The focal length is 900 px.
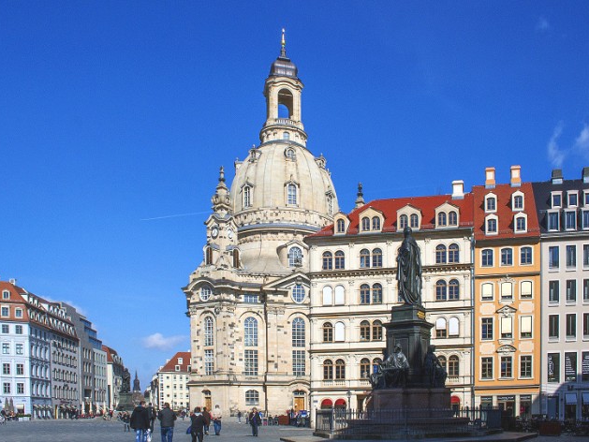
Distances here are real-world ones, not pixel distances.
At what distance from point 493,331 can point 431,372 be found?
30.8m

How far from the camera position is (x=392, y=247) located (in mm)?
68556

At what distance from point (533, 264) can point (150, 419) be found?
40.2 meters

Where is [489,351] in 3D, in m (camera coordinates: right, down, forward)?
(14.20, 9.52, 65.67)

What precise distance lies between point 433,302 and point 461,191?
34.6 ft

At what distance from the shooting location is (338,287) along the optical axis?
6978cm

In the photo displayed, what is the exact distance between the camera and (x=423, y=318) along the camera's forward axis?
37790mm

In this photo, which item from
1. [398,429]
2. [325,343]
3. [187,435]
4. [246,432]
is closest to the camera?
[398,429]

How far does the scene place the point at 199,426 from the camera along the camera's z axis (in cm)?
3316

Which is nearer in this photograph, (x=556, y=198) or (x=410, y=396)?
(x=410, y=396)

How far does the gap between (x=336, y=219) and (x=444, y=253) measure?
8.79 m

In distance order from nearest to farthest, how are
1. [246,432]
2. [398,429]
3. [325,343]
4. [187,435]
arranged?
1. [398,429]
2. [187,435]
3. [246,432]
4. [325,343]

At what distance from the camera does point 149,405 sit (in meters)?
35.8

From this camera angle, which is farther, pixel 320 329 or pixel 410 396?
pixel 320 329

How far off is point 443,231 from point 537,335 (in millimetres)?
10074

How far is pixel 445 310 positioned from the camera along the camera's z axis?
2636 inches

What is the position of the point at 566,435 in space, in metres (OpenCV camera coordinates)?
(13.13, 10.35, 43.41)

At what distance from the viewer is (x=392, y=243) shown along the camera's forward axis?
68.5 metres

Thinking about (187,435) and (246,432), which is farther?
(246,432)

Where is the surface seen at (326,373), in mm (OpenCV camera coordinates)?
(2495, 11920, 70457)

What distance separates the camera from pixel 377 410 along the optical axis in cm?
3568

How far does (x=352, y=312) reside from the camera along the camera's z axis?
2720 inches

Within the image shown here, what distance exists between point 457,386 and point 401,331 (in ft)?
103
